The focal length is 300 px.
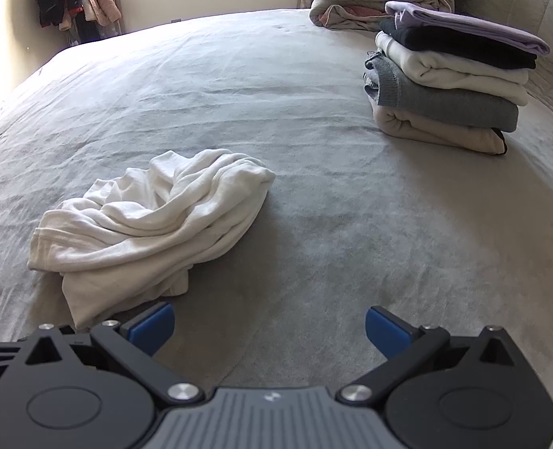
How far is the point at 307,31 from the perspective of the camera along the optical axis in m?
0.770

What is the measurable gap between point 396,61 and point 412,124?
83 mm

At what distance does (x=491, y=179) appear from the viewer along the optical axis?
11.31 inches

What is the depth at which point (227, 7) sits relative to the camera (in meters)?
1.924

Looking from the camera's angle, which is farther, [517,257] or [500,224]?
[500,224]

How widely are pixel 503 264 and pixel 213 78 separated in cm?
54.5

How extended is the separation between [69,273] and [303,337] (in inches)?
7.28

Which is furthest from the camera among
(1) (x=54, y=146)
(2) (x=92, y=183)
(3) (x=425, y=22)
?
(1) (x=54, y=146)

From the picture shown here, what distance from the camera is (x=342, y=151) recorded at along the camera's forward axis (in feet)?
1.068

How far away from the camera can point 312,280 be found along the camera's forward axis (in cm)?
21.5

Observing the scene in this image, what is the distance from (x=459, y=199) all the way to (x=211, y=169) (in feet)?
0.805

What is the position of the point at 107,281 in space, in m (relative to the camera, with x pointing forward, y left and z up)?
(0.184, 0.120, -0.040)

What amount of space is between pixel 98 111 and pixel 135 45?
0.676 m

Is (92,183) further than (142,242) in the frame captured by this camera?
Yes

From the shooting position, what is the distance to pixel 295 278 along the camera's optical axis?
0.217m

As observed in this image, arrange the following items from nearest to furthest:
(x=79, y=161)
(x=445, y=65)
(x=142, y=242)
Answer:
1. (x=142, y=242)
2. (x=445, y=65)
3. (x=79, y=161)

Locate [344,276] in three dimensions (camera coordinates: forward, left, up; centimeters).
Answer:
(21.5, -5.1, -3.8)

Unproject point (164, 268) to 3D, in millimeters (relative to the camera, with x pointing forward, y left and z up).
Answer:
(189, 76, -29)

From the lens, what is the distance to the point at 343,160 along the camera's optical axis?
12.32 inches

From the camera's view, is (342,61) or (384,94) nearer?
(384,94)

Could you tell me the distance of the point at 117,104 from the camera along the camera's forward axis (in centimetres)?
47.9

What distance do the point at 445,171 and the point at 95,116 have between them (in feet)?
1.876

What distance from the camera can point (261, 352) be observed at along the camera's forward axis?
18.0 centimetres
